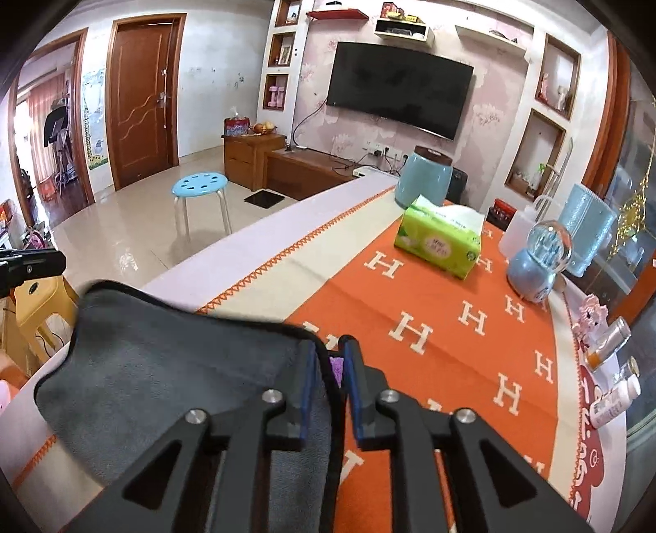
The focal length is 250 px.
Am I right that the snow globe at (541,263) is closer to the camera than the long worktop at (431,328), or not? No.
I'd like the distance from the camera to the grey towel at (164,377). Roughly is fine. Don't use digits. Seven inches.
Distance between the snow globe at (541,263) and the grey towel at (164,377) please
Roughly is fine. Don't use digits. Twenty-two inches.
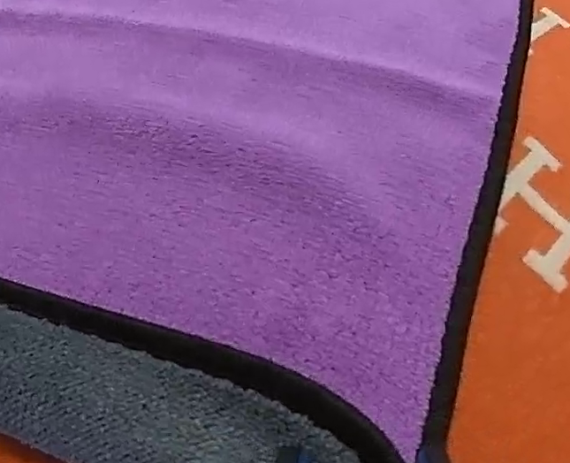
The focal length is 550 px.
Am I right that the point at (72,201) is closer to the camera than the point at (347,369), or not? No.
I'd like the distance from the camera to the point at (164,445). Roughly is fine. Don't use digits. Five inches.
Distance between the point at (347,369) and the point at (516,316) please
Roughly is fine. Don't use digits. Two inches.
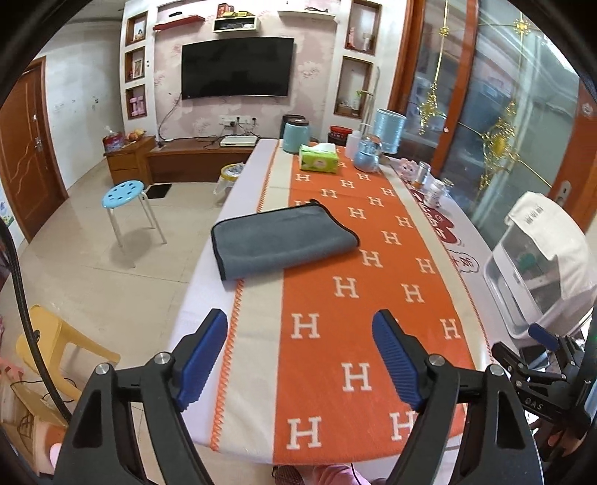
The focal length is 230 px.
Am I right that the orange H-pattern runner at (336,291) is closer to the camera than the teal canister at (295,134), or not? Yes.
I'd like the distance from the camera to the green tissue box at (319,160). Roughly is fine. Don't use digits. Thirty inches.
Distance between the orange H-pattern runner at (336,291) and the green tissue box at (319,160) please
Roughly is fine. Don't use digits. Twenty inches.
